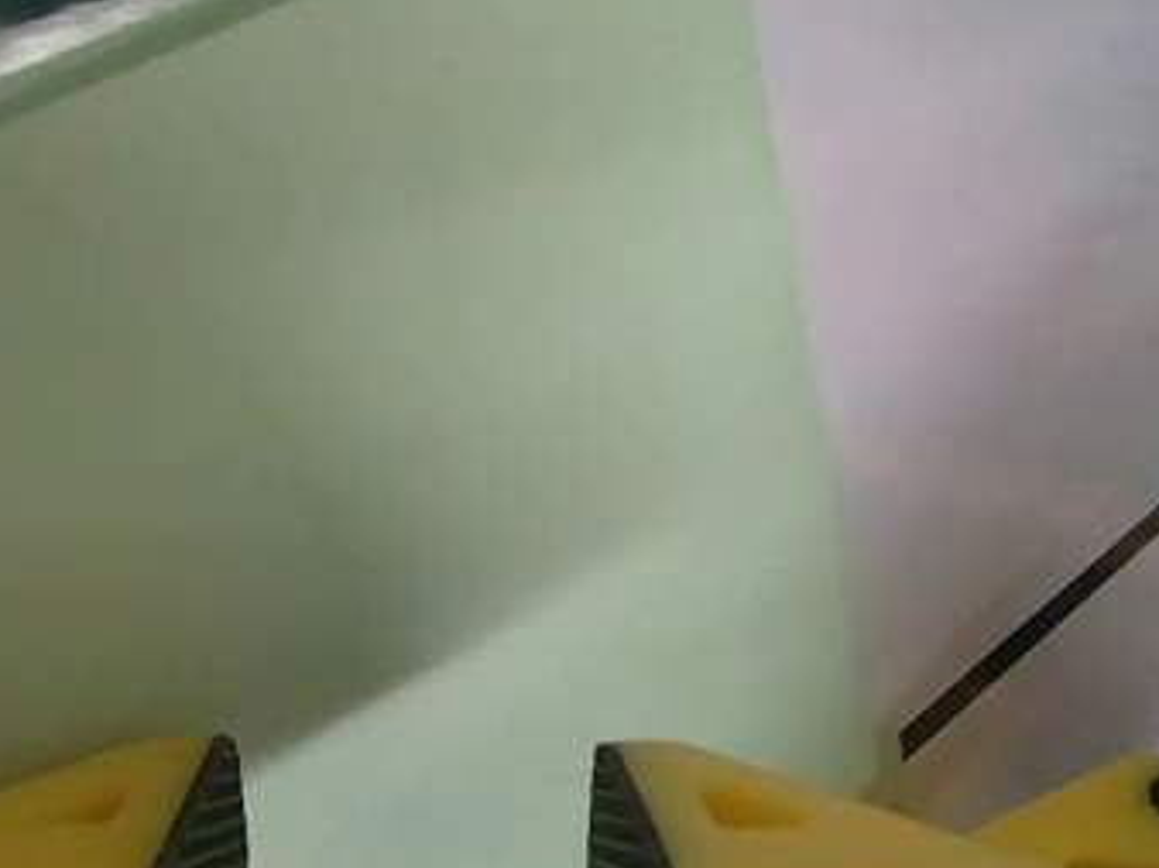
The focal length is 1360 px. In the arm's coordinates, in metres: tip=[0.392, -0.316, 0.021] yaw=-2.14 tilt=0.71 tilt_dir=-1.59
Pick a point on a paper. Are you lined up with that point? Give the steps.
Paper: pixel (162, 403)
Going straight down, the gripper lands at: (333, 746)
Gap right in the picture ≈ -0.013 m
Gap up in the picture ≈ 0.028 m
Picture right, in the arm's axes = (cos(yaw), sin(yaw)) = (cos(-2.14), sin(-2.14)) = (-0.539, -0.842)
Picture up, in the arm's axes = (-sin(yaw), cos(yaw)) = (0.842, -0.539)
Move = gap right × picture right + gap up × picture up = -0.013 × (-0.539, -0.842) + 0.028 × (0.842, -0.539) = (0.031, -0.004) m
New position = tip + move = (0.392, -0.316) + (0.031, -0.004) = (0.423, -0.320) m
Distance to move = √(0.031² + (-0.004)²) = 0.031 m
Lined up (within 0.02 m)? 0.031 ≥ 0.02, so no
